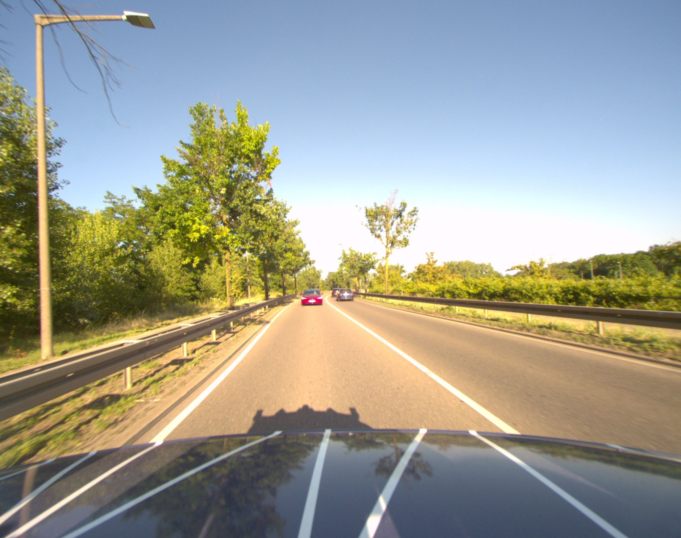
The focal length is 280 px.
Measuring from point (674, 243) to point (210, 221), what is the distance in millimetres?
16774

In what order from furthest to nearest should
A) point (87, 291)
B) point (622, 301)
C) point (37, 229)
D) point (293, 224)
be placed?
1. point (293, 224)
2. point (87, 291)
3. point (622, 301)
4. point (37, 229)

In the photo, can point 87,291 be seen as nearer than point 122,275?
Yes

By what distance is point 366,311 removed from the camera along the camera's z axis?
1802cm

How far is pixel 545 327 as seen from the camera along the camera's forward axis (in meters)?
8.65

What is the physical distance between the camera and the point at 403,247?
2475cm

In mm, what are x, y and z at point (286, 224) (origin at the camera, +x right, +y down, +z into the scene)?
(-5000, -3975, 25811)

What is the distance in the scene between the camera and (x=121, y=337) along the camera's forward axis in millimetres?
10131

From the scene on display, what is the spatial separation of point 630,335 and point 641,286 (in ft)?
14.8

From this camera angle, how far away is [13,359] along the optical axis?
277 inches

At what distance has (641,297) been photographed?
9360 millimetres

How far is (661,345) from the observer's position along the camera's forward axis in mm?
5880

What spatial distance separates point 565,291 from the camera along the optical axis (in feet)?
40.3

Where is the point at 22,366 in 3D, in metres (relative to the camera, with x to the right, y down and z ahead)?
(-7.60, 2.31, 6.21)

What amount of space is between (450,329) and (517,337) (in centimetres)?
221

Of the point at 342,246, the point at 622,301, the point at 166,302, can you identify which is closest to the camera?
the point at 622,301

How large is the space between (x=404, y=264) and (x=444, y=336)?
5748 centimetres

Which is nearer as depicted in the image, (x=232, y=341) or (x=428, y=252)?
(x=232, y=341)

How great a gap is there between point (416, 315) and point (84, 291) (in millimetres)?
15305

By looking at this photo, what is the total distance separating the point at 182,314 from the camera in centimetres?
1808

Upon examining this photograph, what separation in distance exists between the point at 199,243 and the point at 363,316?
8.69 m

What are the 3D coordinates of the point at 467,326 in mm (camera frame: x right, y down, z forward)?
(4536, 2075, 10140)

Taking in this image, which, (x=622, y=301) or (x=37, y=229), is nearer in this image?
(x=37, y=229)
